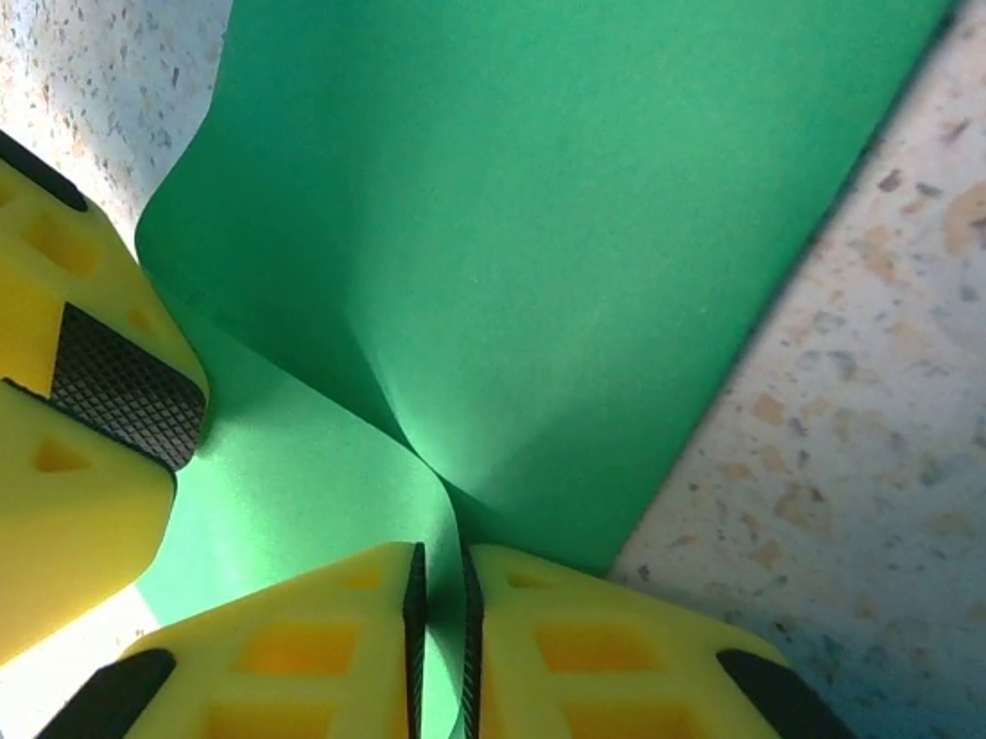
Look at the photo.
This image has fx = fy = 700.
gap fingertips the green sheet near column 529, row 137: 2 inches
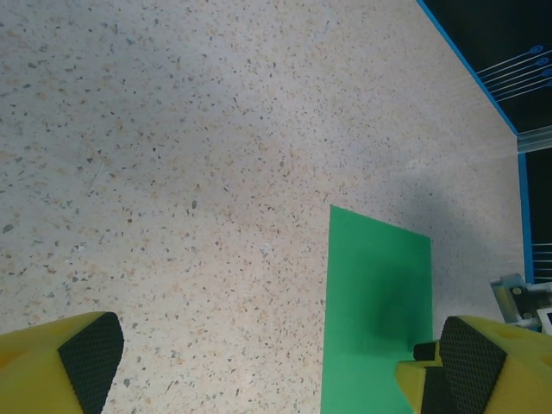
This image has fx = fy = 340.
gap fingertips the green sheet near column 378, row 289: 10 inches
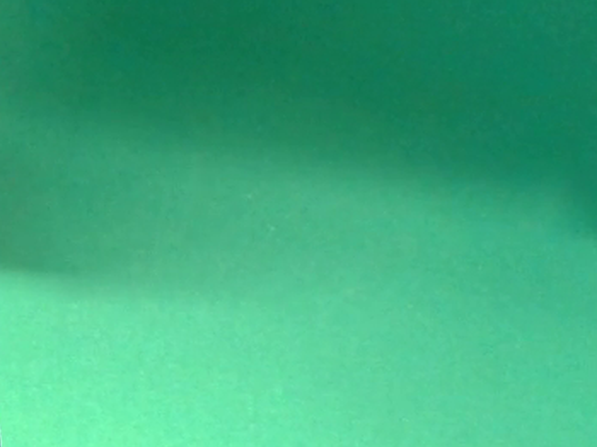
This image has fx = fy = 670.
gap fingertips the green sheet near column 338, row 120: 2 inches
